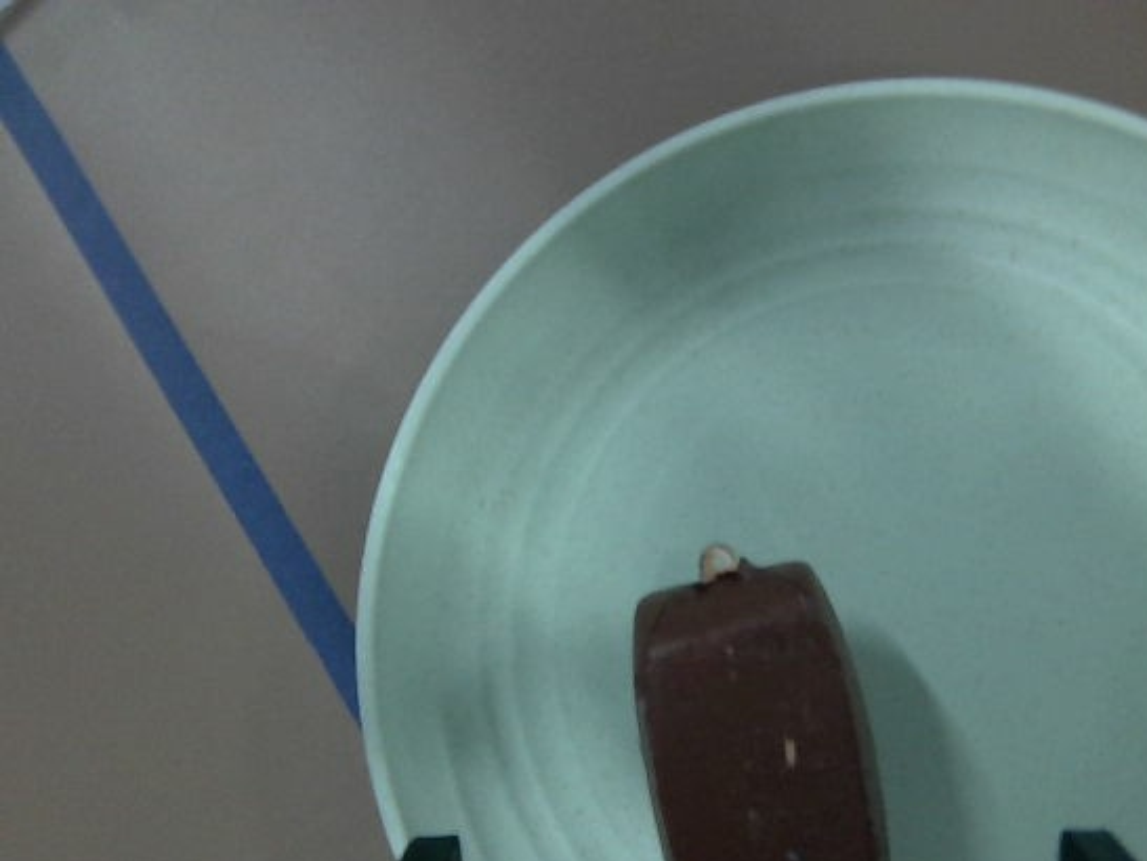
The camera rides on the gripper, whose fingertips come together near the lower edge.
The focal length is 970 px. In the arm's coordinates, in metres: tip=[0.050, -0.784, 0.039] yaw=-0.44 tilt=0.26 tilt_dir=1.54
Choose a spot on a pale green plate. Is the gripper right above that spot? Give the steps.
Pale green plate: at (988, 351)
Spot straight below the gripper: (753, 856)
Gap right in the image ≈ 0.048 m
Gap up in the image ≈ 0.091 m
Image right, in the arm's axes = (cos(yaw), sin(yaw)) = (cos(-0.44), sin(-0.44)) = (0.905, -0.426)
Image up, in the arm's axes = (-sin(yaw), cos(yaw)) = (0.426, 0.905)
Move = gap right · image right + gap up · image up = 0.048 · (0.905, -0.426) + 0.091 · (0.426, 0.905) = (0.082, 0.062) m
Target = tip + move = (0.050, -0.784) + (0.082, 0.062) = (0.132, -0.722) m
Distance to move = √(0.082² + 0.062²) = 0.103 m
Lined up (within 0.02 m)? 0.103 ≥ 0.02, so no
